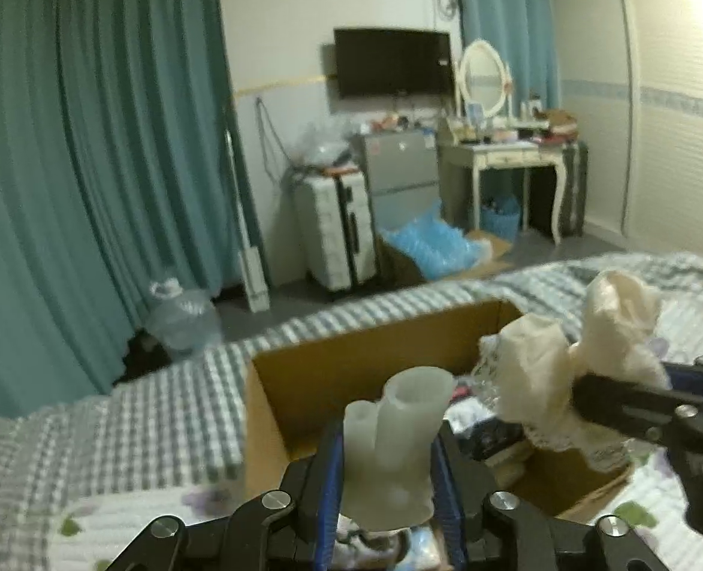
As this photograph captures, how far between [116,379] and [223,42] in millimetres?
1779

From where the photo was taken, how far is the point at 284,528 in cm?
6.7

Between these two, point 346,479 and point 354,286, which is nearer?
point 346,479

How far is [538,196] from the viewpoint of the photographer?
7.606 feet

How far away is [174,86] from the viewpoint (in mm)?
1631

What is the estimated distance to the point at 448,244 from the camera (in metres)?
1.55

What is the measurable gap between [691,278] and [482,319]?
0.33m

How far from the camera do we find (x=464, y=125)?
2005 mm

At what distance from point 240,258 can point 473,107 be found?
1659 millimetres

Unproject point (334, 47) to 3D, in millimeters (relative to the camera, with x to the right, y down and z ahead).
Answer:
(-121, -1350, 1770)

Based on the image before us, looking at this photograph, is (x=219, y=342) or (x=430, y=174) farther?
(x=430, y=174)

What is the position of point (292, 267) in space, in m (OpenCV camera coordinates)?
(-0.353, -0.111, 2.190)

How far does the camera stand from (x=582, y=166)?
2.08m

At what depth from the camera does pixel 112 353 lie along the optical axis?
1.51 meters

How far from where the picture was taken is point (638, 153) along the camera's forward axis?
1.78 metres

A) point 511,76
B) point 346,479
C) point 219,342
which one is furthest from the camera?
point 511,76

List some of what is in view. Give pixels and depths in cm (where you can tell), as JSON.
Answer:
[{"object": "open cardboard box", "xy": [325, 366], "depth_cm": 28.5}, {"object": "grey checked blanket", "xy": [85, 444], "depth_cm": 32.5}, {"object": "cream cloth", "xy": [576, 347]}]

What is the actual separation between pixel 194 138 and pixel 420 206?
127.7cm
